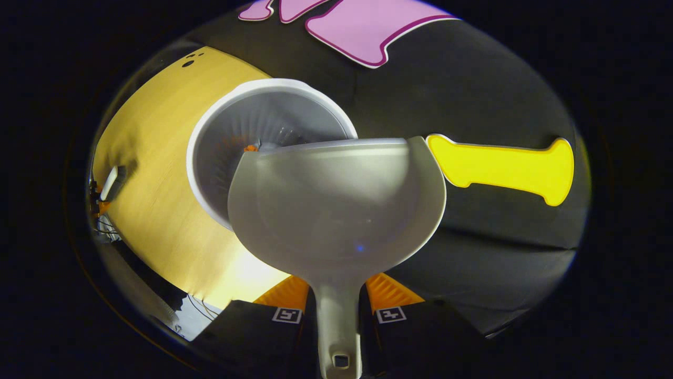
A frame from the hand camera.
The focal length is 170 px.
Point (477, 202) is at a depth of 11.8 inches.
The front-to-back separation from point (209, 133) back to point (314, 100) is 2.3 inches.
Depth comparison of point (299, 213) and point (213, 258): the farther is point (213, 258).
